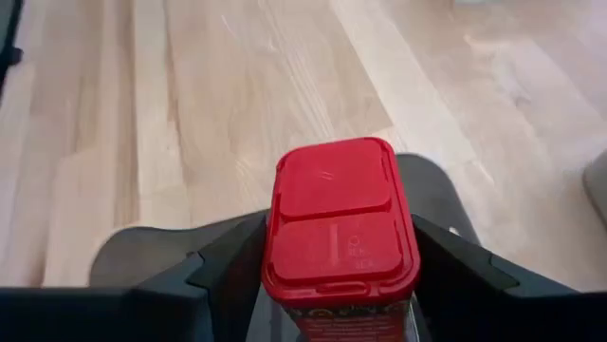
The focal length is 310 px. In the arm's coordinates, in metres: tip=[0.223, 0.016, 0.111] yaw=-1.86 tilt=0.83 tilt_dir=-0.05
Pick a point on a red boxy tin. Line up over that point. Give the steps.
Red boxy tin: pixel (340, 271)
Going straight down, the gripper lands at: (334, 225)
Error right in the image ≈ 0.005 m
Error up in the image ≈ -0.018 m
Image right, in the arm's axes = (cos(yaw), sin(yaw)) = (cos(-1.86), sin(-1.86)) = (-0.285, -0.958)
Image up, in the arm's axes = (-sin(yaw), cos(yaw)) = (0.958, -0.285)
Move = error right × image right + error up × image up = 0.005 × (-0.285, -0.958) + (-0.018) × (0.958, -0.285) = (-0.019, 0.000) m
New position = tip + move = (0.223, 0.016) + (-0.019, 0.000) = (0.204, 0.016) m
Distance to move = √((-0.019)² + 0.000²) = 0.019 m
Lined up already (within 0.02 m)? 0.019 < 0.02, so yes
